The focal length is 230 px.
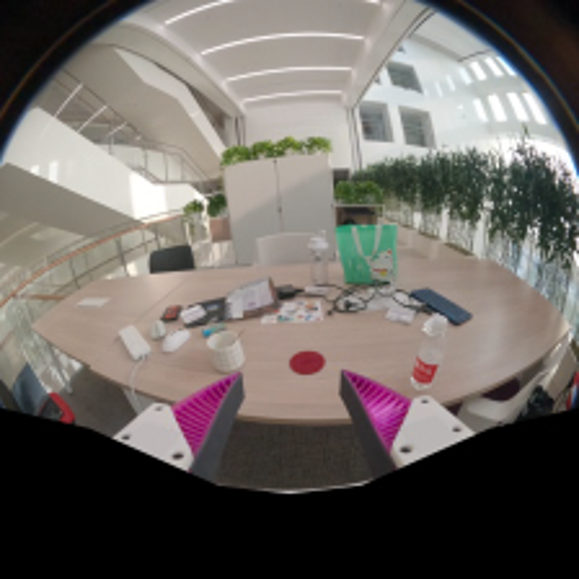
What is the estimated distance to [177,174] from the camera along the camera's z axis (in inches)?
178.76

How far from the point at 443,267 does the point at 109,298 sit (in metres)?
2.058

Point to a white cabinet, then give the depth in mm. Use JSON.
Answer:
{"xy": [280, 197], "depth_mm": 2899}

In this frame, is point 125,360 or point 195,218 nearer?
point 125,360

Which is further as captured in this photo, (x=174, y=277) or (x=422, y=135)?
(x=422, y=135)

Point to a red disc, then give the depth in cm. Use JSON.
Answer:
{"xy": [308, 365], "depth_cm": 54.4}

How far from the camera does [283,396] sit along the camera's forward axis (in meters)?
0.458

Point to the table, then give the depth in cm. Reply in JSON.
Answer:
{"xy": [259, 357], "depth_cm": 58.8}

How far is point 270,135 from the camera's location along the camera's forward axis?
593.3cm

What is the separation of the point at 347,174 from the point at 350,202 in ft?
13.067

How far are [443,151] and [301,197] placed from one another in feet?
7.240

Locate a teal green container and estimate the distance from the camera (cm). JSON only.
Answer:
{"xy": [368, 249], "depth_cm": 86.0}

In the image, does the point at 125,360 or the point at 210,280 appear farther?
the point at 210,280

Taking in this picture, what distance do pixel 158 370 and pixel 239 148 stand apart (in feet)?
10.101

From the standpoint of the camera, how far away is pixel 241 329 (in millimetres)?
725

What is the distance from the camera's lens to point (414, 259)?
1230 millimetres

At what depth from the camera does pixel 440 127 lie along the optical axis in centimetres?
369.9

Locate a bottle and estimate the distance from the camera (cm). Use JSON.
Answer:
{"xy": [430, 347], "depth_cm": 37.8}

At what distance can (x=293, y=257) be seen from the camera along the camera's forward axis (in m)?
1.375

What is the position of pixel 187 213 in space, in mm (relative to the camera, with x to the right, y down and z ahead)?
(-1639, -1187, 3173)

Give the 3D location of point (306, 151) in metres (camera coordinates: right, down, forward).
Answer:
(0.215, -1.923, 2.749)

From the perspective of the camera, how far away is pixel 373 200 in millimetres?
2879
